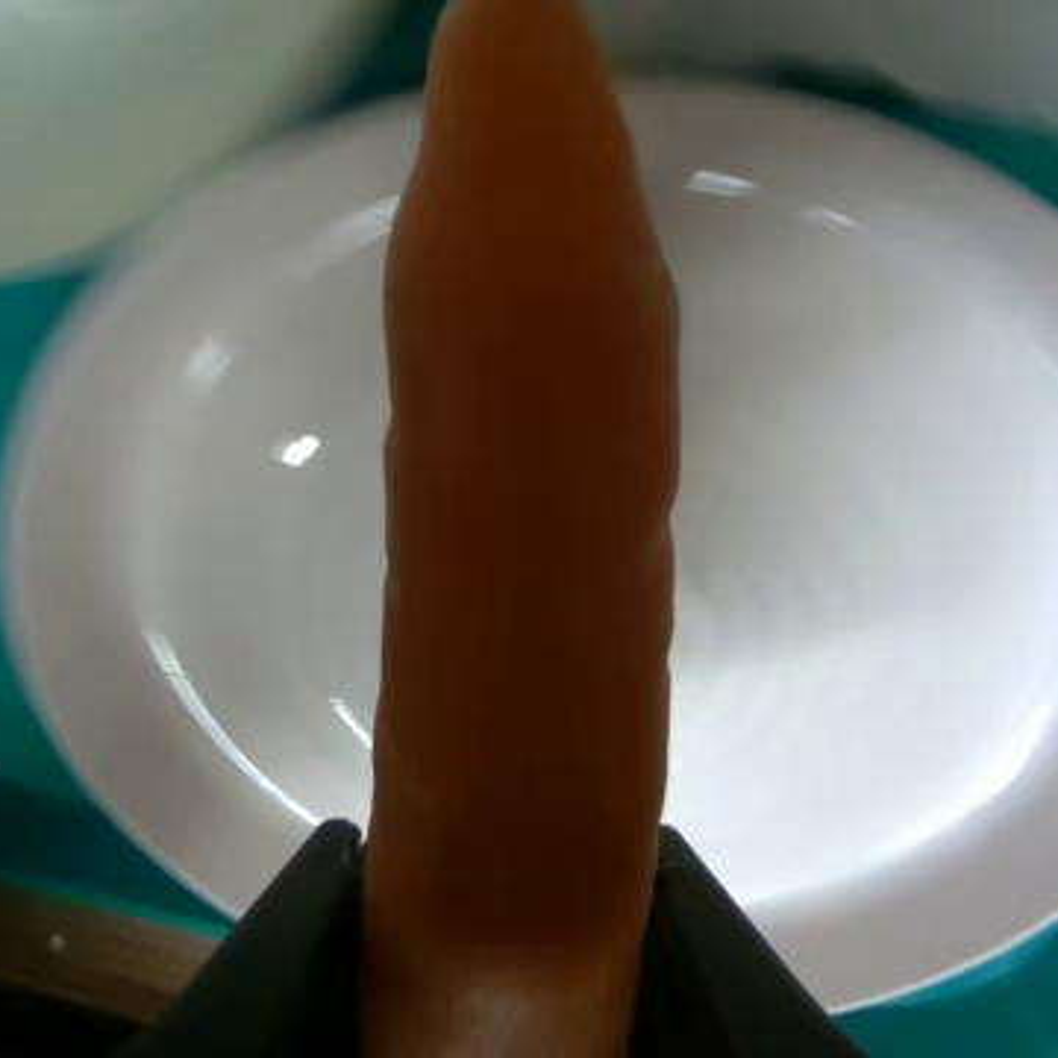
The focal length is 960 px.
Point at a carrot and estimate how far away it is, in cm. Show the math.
Position in the image: (530, 312)
Edges: (389, 525), (668, 536)
Apparent size = √((668 - 389)² + (536 - 525)²) = 279 px
True size ≈ 2.2 cm
Distance = focal length × true size / apparent size = 960 × 2.2 / 279 = 7.6 cm
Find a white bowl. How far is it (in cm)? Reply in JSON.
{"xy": [968, 524], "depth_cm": 14.5}
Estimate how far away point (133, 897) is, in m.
0.209
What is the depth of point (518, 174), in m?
0.069
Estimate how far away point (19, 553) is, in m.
0.146
